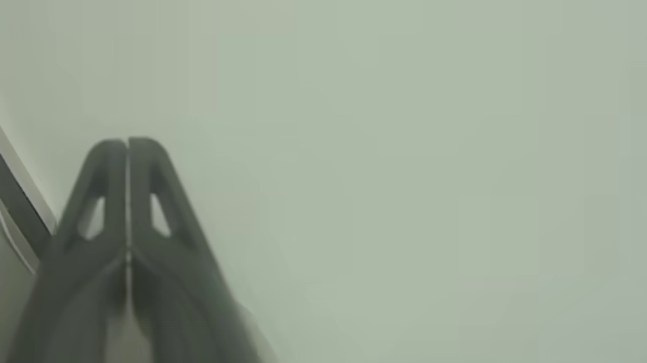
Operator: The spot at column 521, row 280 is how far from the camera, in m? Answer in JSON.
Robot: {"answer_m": 0.99}
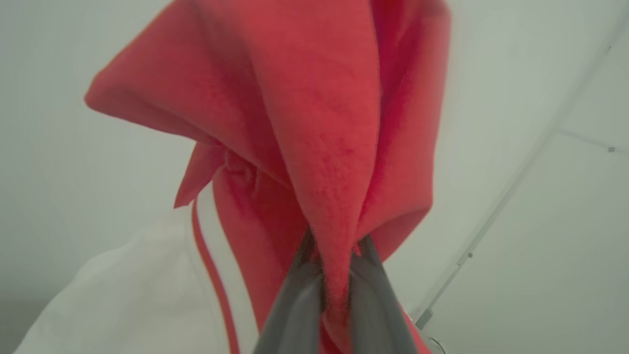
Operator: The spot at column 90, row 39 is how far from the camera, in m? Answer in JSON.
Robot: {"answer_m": 0.43}
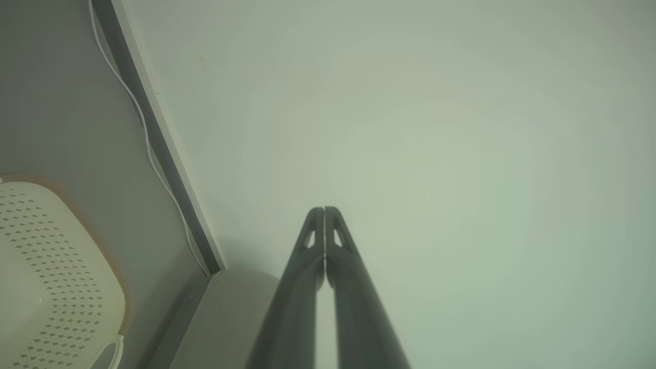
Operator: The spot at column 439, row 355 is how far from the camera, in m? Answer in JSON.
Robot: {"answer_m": 1.19}
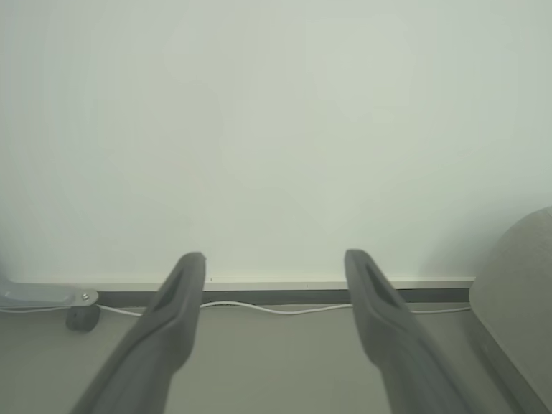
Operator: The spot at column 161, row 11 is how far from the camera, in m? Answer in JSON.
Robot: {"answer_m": 0.52}
